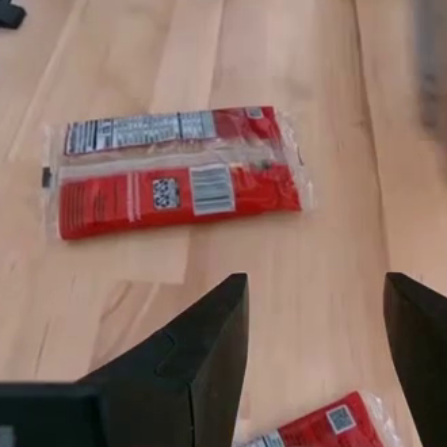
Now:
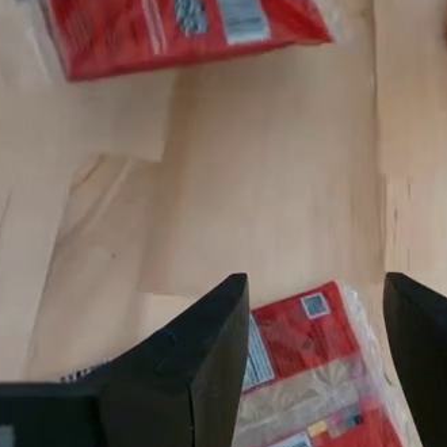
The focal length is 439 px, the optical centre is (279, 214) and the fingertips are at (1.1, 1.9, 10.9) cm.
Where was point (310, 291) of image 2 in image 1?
[334, 404]
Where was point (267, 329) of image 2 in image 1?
out of view
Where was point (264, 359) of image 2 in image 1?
out of view
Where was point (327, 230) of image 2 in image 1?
[345, 337]
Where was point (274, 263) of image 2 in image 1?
[296, 378]
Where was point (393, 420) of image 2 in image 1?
out of view
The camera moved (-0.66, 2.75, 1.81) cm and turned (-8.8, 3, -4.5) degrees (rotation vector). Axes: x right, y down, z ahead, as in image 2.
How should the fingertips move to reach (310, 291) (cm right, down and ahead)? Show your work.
In image 1: (334, 404)
Lens distortion: small
Corrected for the turn = (334, 404) rotated by (8.8, -3, 4.5) degrees = (297, 330)
Shift in y = 330 − 291 = 39 px
Pixels from centre = 330 − 214 = 116 px
Depth = (focal length × move down − pixels from centre × move ahead) ÷ shift = (439 × 2.75 − 116 × 1.81) ÷ 39 = (1207.25 − 209.96) ÷ 39 = 997.29 ÷ 39 = 25.6 cm
Right of the camera = (x − centre x) × depth ÷ focal length = (310 − 279) × 25.6 ÷ 439 = 1.8 cm
Down from the camera = (y − centre y) × depth ÷ focal length = (291 − 214) × 25.6 ÷ 439 = 4.5 cm
From the fingertips = (right, down, depth) − fingertips = (1.8, 4.5, 25.6) − (1.1, 1.9, 10.9) = (0.7, 2.6, 14.7) cm
Would the fingertips close on that exact spot? no
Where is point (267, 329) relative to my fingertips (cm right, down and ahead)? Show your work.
In image 1: out of view, so can't triangulate
Estimated depth ≈ 23.0 cm
Right of the camera = (x − centre x) × depth ÷ focal length = (267 − 279) × 23.0 ÷ 439 = -0.6 cm
Down from the camera = (y − centre y) × depth ÷ focal length = (329 − 214) × 23.0 ÷ 439 = 6.0 cm
From the fingertips = (right, down, depth) − fingertips = (-0.6, 6.0, 23.0) − (1.1, 1.9, 10.9) = (-1.7, 4.1, 12.1) cm
Would the fingertips close on that exact spot? no
